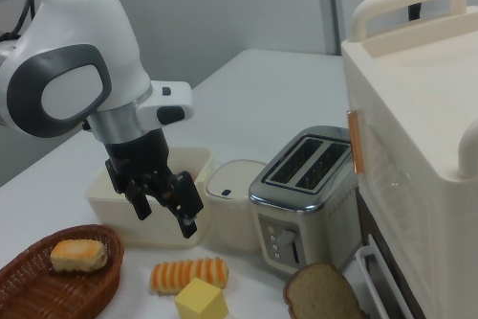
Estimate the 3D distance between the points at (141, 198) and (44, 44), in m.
0.304
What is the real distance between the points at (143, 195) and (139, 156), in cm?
13.6
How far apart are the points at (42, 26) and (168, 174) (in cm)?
24.2
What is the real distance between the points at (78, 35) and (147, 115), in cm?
12.4
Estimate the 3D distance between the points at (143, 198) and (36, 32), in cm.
31.2
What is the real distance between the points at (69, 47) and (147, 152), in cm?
16.9
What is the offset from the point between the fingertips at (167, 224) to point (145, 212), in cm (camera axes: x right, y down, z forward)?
-3.4, -1.5, 2.3
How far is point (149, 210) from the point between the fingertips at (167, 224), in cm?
4.5
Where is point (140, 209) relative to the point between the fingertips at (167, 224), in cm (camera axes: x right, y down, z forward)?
-4.1, -2.0, 1.3
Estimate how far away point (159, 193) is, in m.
0.749
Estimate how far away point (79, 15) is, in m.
0.599
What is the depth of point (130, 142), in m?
0.708
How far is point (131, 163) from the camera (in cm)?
71.1
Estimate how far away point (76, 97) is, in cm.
59.6
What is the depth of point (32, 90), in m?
0.569
